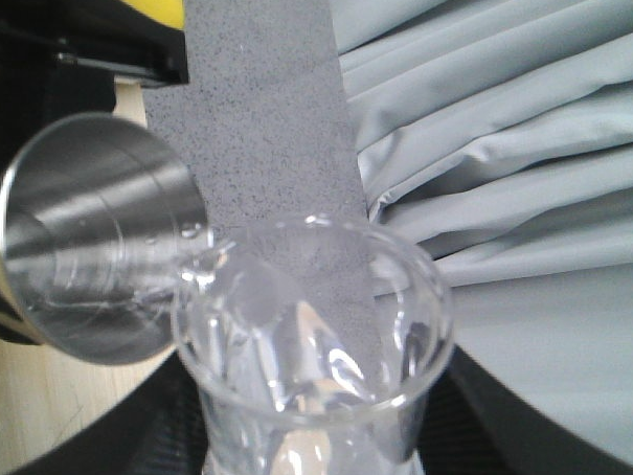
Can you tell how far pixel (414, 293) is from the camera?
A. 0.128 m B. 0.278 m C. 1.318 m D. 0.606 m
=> A
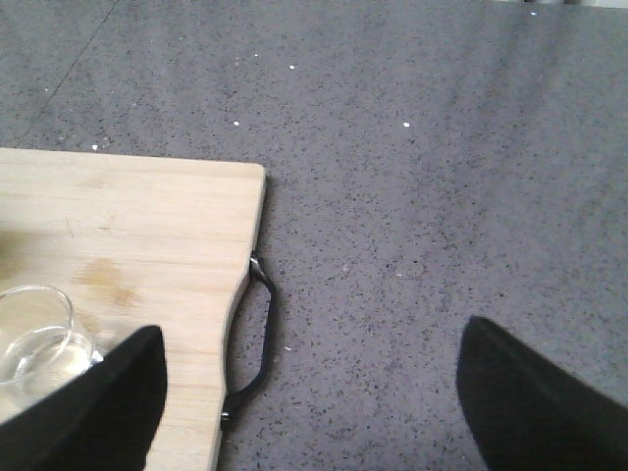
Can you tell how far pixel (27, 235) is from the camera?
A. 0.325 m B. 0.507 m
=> A
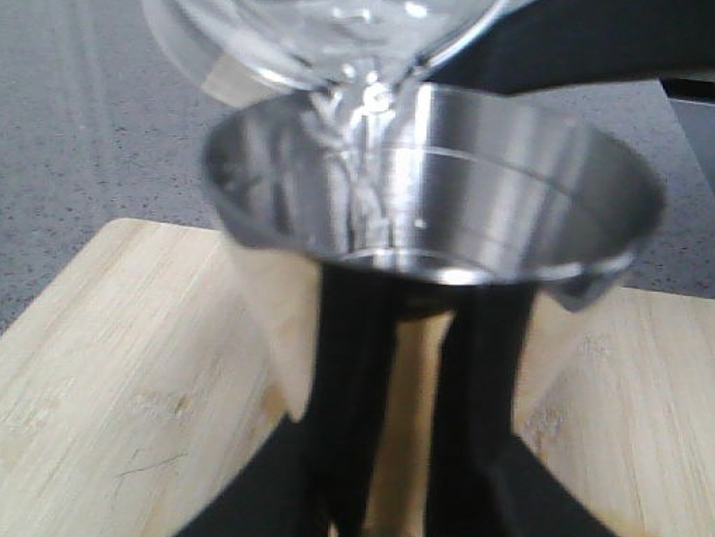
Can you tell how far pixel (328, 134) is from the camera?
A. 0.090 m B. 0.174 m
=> A
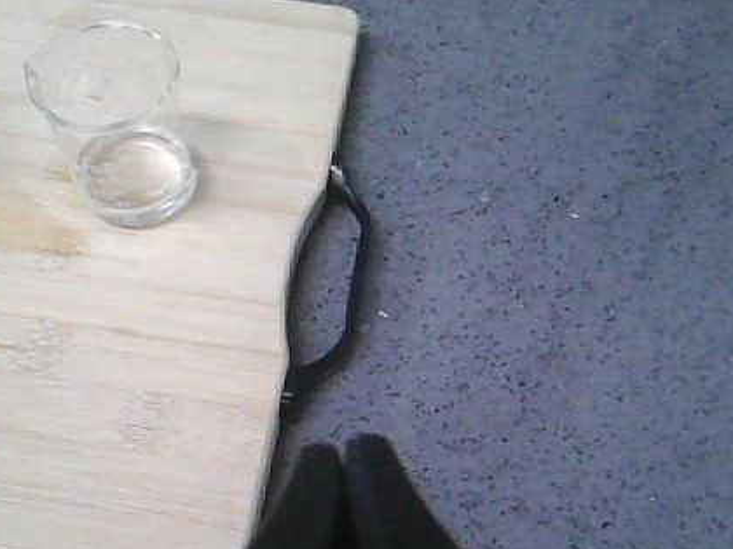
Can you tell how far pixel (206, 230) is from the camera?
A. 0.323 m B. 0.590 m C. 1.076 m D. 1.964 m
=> A
